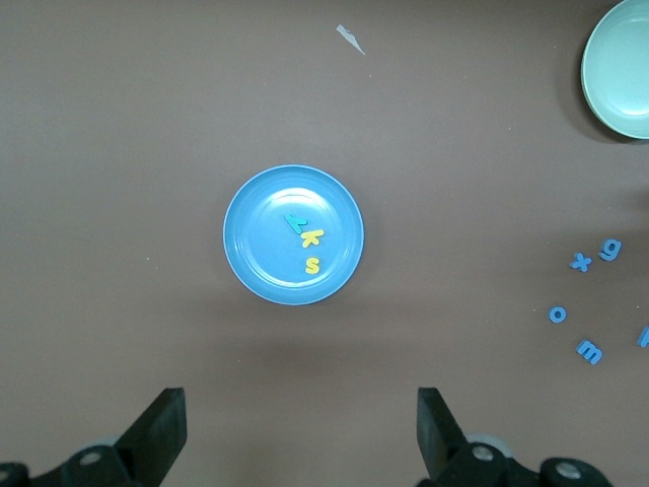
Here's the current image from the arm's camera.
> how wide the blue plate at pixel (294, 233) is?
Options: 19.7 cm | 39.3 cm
19.7 cm
